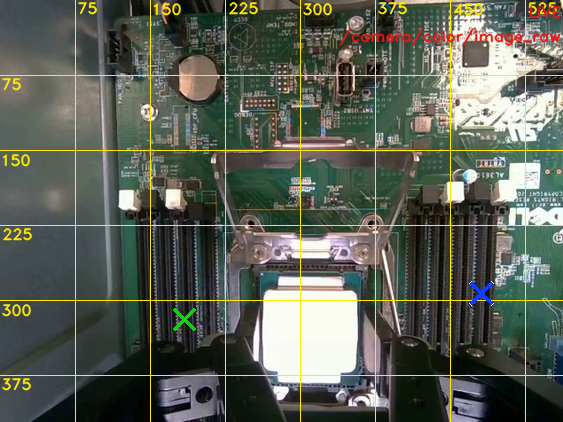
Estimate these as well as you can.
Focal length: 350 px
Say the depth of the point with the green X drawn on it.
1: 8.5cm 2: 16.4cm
2
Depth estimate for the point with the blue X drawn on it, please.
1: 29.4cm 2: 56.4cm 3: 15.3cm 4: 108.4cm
3
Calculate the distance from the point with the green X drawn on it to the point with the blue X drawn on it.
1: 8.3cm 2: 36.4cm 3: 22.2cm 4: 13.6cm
4
